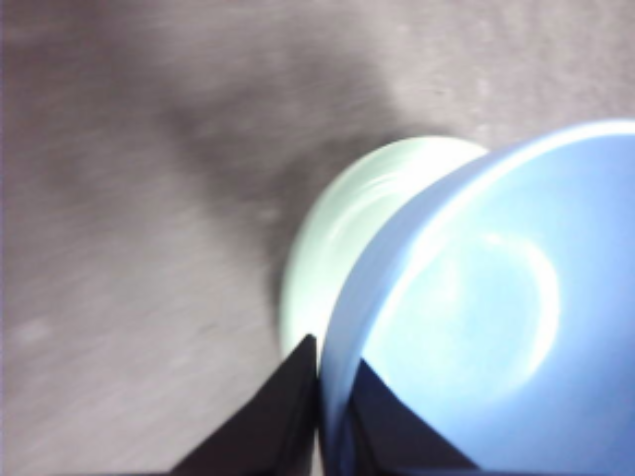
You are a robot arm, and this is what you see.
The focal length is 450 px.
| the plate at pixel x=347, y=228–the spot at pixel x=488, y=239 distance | 121mm. |
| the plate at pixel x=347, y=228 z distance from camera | 270mm. |
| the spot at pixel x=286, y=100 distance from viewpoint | 264mm. |
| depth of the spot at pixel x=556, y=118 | 356mm. |
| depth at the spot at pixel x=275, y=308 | 259mm. |
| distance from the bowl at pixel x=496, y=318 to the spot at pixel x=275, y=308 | 131mm. |
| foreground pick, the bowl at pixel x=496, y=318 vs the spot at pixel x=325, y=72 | The bowl at pixel x=496, y=318. |
